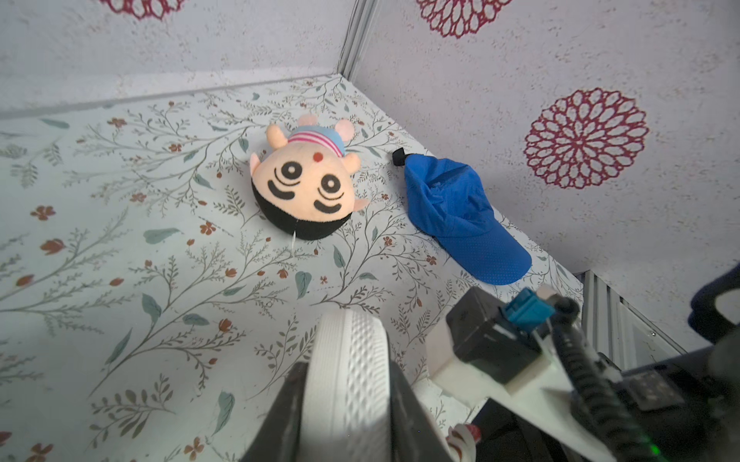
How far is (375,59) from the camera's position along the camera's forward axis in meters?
0.669

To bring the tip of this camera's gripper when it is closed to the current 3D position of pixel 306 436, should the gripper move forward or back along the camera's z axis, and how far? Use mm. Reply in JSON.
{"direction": "back", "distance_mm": 32}

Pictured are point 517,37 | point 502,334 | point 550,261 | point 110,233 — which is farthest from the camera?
point 550,261

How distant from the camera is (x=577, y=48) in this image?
0.448 m

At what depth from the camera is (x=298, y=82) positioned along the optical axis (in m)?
0.578

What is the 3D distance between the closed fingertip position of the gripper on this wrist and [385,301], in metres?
0.244

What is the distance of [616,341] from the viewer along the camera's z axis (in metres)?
0.462

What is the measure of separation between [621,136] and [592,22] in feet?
0.613

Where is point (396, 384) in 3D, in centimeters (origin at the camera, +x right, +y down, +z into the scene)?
(1.3, 4.4, 7.8)

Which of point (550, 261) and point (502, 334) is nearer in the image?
point (502, 334)

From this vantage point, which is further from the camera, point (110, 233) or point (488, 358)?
point (110, 233)

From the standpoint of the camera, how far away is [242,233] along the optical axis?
314 millimetres

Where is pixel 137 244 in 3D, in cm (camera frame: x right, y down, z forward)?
(-21.4, 1.5, 25.8)

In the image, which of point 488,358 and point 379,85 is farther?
point 379,85

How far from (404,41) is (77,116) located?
61.6cm

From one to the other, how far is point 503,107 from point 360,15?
391 mm

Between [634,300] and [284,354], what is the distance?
735 mm

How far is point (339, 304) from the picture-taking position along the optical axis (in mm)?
306

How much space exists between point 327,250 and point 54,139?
0.326 metres

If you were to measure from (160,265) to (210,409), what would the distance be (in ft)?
0.445

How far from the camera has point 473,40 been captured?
531 millimetres

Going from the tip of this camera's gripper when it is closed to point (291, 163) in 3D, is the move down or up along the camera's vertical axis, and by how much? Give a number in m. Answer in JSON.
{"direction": "up", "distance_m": 0.118}

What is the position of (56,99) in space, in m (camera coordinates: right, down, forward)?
(-0.374, -0.154, 0.327)

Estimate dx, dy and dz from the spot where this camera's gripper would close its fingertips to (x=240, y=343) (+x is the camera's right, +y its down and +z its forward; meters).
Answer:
(-0.105, 0.051, 0.147)

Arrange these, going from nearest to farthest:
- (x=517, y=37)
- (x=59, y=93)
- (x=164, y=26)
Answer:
1. (x=59, y=93)
2. (x=164, y=26)
3. (x=517, y=37)

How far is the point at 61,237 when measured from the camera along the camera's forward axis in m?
0.237

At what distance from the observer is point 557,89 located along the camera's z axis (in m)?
0.484
